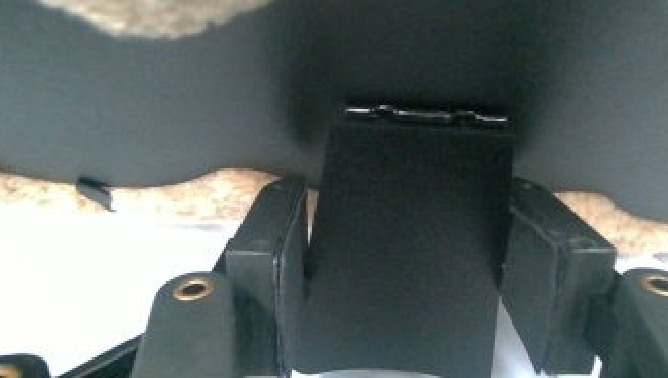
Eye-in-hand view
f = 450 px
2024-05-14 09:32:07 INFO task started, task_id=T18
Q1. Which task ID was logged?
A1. The logged task ID is T18.

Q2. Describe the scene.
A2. Black gripper parts reach in from the bottom of the view, with a flat black piece between them. Beyond them is a dark grey surface with wavy, speckled tan areas along its edges. A bright white area shows below it.

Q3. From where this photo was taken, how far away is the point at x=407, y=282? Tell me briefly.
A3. Around 0.090m.

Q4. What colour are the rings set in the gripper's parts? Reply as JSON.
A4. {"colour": "gold"}

